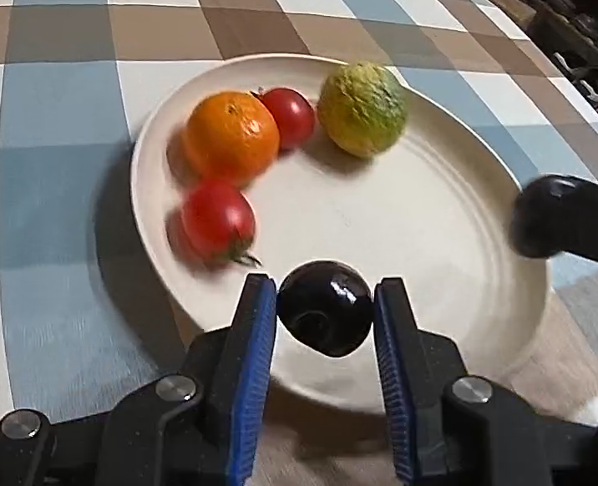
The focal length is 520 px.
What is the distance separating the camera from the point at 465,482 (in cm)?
7.3

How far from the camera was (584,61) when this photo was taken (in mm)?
1396

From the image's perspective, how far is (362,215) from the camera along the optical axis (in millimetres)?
247

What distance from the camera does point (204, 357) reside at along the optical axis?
10.4 cm

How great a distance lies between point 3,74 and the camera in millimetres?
229

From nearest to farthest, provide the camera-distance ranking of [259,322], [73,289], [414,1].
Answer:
[259,322] → [73,289] → [414,1]

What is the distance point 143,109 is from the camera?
24.7 centimetres

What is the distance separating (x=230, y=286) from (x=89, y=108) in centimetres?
11.8

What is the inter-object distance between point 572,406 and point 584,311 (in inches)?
2.57

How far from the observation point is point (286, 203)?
0.235 m

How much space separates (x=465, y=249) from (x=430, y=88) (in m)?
0.150

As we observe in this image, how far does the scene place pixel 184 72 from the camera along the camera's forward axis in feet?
0.901

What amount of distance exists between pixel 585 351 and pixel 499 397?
0.652 feet

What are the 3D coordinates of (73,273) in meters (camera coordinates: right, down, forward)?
(-0.086, 0.014, 0.185)

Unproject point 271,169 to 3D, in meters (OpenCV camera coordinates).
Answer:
(-0.013, -0.035, 0.244)

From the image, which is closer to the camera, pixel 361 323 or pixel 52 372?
pixel 361 323

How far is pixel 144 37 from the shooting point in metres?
0.282

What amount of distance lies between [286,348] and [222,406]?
4.19 inches

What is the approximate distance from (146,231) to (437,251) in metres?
0.140

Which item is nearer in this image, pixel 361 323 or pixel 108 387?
pixel 361 323

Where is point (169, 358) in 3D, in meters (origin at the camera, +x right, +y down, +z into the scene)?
(-0.046, 0.043, 0.179)

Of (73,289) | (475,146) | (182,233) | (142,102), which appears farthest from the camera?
(475,146)

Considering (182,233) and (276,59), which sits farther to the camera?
(276,59)
